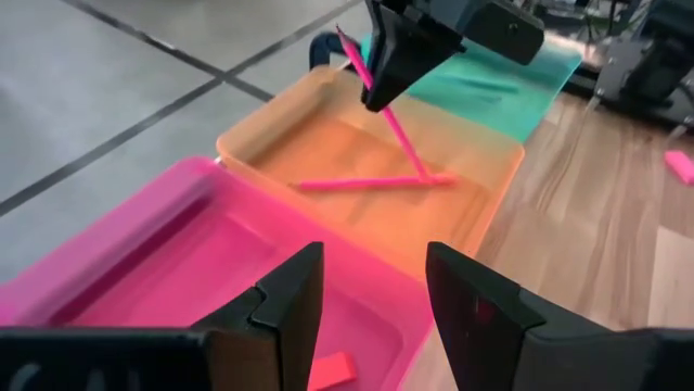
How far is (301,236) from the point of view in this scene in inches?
12.19

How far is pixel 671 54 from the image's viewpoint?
44.9 cm

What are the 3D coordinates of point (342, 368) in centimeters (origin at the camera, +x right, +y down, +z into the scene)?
(-0.6, 13.0, 26.7)

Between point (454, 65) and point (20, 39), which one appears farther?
point (20, 39)

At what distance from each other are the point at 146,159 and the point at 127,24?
1472 millimetres

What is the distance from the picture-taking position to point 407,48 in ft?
0.815

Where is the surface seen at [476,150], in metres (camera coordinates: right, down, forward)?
(0.142, -0.054, 0.392)

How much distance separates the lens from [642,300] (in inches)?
12.62

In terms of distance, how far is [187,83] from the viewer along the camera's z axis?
79.12 inches

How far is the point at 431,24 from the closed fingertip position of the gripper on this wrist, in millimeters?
196

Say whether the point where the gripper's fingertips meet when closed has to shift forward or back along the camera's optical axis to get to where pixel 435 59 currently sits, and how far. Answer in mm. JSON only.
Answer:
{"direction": "forward", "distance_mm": 143}

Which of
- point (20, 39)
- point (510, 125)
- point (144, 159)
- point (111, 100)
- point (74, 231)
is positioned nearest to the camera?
point (510, 125)

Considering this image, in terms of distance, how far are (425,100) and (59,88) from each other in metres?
2.283

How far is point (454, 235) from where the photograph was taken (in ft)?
1.177

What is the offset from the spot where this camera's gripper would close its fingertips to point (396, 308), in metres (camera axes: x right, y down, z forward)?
(0.029, 0.072, 0.180)

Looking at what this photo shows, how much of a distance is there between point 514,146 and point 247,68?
81.63 inches

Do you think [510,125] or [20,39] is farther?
[20,39]

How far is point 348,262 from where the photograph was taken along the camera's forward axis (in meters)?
0.289

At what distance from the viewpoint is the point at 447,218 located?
0.372 meters

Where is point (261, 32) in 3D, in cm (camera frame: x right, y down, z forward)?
(-60.9, -115.6, 242.6)

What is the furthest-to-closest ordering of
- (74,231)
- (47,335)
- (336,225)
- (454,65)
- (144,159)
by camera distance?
(144,159)
(74,231)
(454,65)
(336,225)
(47,335)

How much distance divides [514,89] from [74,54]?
2641mm

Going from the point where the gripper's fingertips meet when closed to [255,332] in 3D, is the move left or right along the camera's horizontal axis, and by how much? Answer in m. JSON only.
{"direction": "left", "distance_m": 0.025}

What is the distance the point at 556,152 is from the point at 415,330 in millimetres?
318

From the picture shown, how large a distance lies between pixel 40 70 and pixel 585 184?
273.3cm

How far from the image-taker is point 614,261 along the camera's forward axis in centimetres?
34.6

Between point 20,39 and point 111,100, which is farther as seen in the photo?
point 20,39
